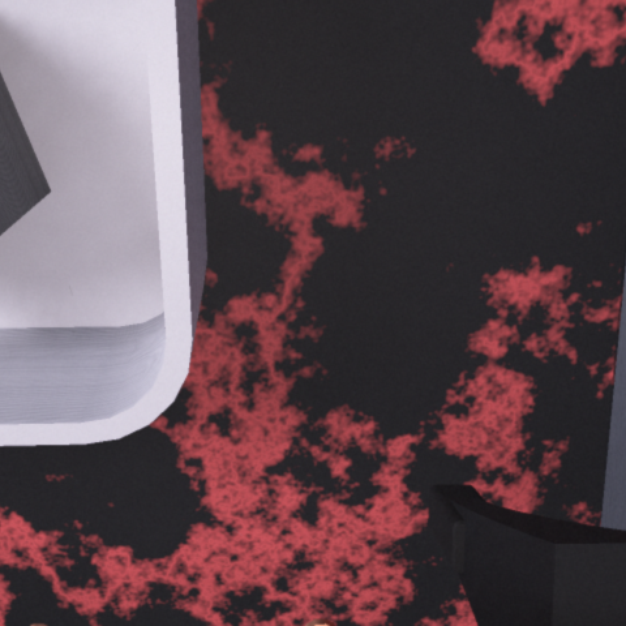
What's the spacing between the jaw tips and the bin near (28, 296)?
12.8 centimeters.
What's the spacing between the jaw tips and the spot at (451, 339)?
13.8 centimeters.
